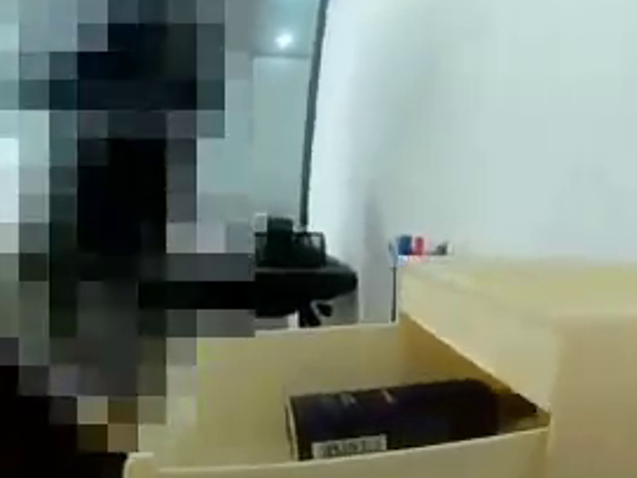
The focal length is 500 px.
Depth reading at the point at column 439, row 265? Reply in plain English. The point at column 439, row 265 appears at a camera distance of 0.216 m.
Estimate the distance that separates the point at column 427, row 31 and the point at column 265, row 415. Reply in plain English. The point at column 265, row 415 lies at a distance from the point at column 427, row 31 of about 0.814 m.
what is distance of the point at column 439, row 8 to the camera
Reply in plain English. The point at column 439, row 8 appears at a camera distance of 0.793 m.
Compare the depth of the point at column 322, row 174 and the point at column 427, row 31. Which is farther? Reply in plain English. Out of the point at column 322, row 174 and the point at column 427, row 31, the one further from the camera is the point at column 322, row 174.
Work out how far the point at column 530, row 244 is from the camera's viewpoint. Reply in plain English. Judging by eye, the point at column 530, row 244 is 0.477 m from the camera.
Do you think the point at column 265, row 415 or the point at column 462, row 200 is closer to the camera? Reply in plain English. Of the point at column 265, row 415 and the point at column 462, row 200, the lower depth value goes to the point at column 265, row 415.
I'm wondering how far the point at column 322, row 174 is from the point at column 439, row 8. Reply in plain English. The segment joining the point at column 439, row 8 and the point at column 322, row 174 has a length of 1.329 m.
